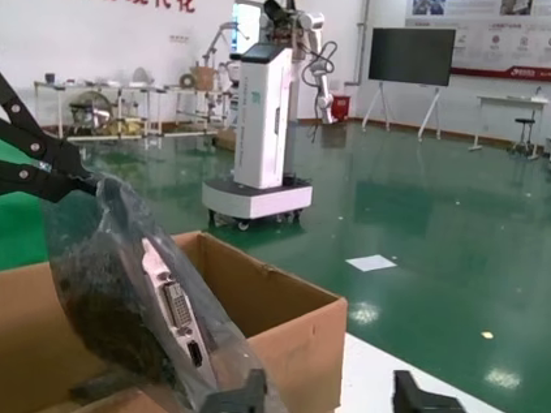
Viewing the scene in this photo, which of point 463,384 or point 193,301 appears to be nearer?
point 193,301

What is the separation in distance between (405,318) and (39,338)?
6.630ft

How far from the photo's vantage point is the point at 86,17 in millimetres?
5980

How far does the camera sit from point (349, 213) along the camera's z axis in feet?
13.025

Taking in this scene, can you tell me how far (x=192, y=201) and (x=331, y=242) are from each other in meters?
1.294

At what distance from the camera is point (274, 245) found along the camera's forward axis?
10.337 ft

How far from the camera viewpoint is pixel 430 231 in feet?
11.877

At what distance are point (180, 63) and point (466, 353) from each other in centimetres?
567.9

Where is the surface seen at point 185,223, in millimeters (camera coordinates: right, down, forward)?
(-606, 114, 3507)

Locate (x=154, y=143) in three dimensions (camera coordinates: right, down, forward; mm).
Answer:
(-1462, -759, 6256)

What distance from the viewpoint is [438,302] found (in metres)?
2.498

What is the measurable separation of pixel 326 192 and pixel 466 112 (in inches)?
152.06

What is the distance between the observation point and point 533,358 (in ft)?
6.673

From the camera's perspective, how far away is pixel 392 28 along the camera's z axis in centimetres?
787.4

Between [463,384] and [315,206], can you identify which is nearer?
[463,384]

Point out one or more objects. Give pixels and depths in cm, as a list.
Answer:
- white machine [262,128]: 326.5 cm

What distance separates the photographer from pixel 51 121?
5.942 meters

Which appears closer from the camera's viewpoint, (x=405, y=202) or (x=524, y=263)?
(x=524, y=263)
